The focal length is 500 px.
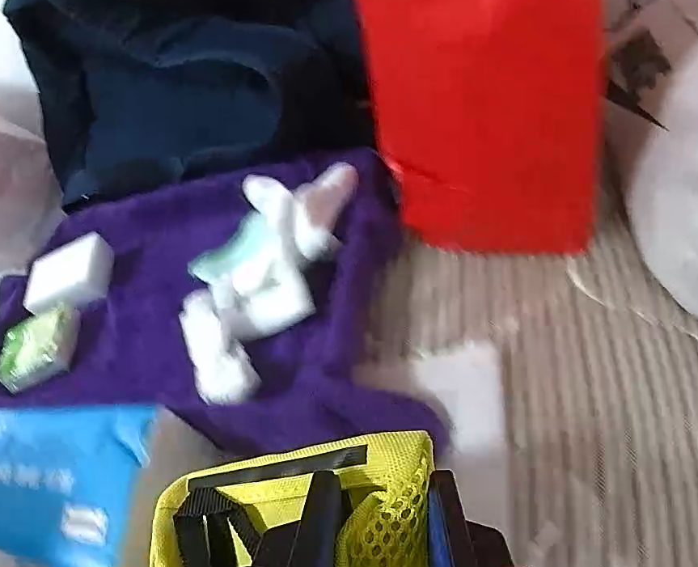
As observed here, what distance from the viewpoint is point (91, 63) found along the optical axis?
42.9 centimetres

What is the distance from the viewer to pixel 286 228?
0.914 feet

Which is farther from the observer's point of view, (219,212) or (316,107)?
(219,212)

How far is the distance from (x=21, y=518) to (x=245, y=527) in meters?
0.15

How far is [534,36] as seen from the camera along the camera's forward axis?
0.19 meters

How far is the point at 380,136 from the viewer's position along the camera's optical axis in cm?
26.4

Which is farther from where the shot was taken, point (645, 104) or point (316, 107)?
point (316, 107)

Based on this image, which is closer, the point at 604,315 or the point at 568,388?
the point at 568,388

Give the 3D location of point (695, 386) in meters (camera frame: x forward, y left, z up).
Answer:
(0.199, -0.171, -0.045)

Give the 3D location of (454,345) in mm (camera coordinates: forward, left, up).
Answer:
(258, -56, -33)

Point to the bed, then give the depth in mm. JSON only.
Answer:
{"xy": [695, 497], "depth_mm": 163}

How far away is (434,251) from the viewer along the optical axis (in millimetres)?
311

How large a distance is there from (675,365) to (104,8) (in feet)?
1.44

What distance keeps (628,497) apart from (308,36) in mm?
345

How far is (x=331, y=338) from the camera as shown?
0.23m

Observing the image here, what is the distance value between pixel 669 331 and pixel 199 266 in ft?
0.99

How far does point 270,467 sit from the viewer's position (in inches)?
5.26

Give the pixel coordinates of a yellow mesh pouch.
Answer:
[386, 543]

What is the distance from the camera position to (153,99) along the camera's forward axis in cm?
43.4
